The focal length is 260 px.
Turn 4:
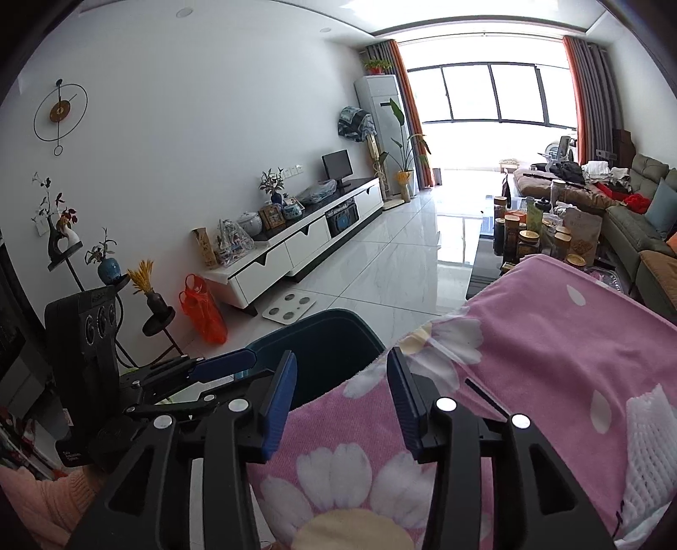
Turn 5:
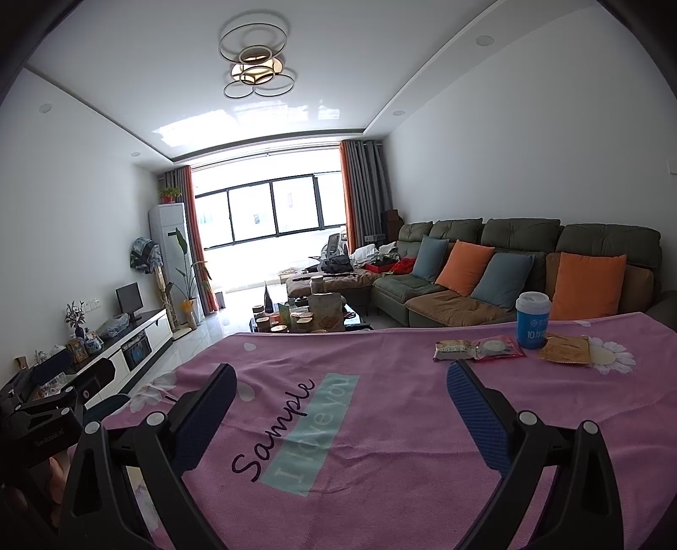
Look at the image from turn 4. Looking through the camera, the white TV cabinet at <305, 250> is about 6.3 feet away.
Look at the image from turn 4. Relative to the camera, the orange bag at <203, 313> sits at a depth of 4.6 feet.
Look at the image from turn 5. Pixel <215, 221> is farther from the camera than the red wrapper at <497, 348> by 13.6 feet.
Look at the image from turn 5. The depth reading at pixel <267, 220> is 15.6 feet.
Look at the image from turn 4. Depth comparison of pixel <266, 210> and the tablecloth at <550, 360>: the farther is pixel <266, 210>.
